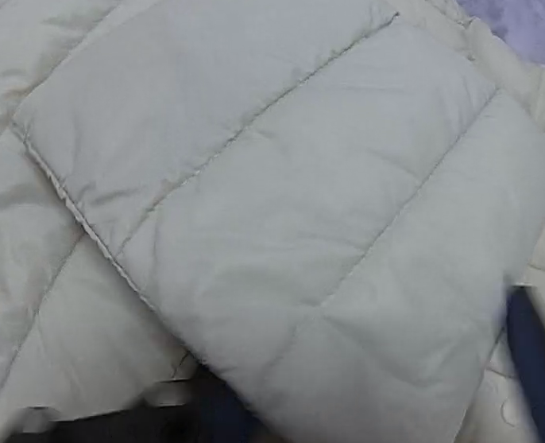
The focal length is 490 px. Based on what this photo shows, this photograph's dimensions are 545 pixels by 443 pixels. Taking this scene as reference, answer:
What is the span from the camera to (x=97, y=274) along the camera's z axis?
0.429 ft

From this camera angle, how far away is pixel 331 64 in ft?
0.400

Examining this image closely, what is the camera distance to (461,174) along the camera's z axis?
11.5 centimetres

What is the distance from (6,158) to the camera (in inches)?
5.45

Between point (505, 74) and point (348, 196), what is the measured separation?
0.123 meters

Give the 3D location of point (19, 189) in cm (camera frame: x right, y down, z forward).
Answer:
(-7.9, -0.8, 13.7)

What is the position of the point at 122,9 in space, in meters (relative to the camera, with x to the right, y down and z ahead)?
(-0.058, -0.074, 0.161)

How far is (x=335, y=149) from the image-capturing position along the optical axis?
11.1 centimetres

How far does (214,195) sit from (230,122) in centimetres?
1.9

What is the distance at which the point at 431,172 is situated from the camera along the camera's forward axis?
4.48 inches

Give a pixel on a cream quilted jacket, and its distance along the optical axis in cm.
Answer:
(262, 190), 10.7 cm

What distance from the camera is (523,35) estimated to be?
210mm

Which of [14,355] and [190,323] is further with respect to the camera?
[14,355]

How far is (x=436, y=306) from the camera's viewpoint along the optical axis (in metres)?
0.101

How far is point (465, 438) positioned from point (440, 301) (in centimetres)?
6.5

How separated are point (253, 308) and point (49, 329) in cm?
6.9

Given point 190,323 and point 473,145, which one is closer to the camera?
point 190,323

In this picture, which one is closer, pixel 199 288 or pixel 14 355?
pixel 199 288
